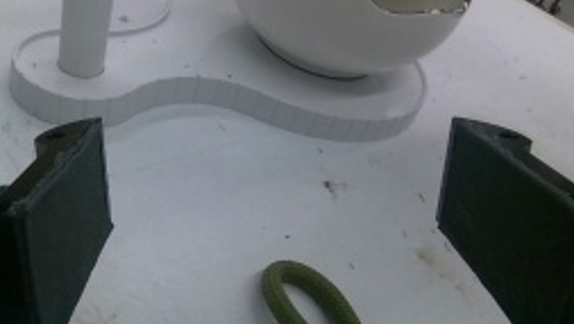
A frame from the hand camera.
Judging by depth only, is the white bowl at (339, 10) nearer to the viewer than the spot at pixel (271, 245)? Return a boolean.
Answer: false
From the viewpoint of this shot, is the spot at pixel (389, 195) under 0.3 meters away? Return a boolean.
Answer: true
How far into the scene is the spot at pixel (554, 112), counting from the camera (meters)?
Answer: about 0.403 meters
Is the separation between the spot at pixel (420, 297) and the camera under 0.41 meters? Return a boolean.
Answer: true
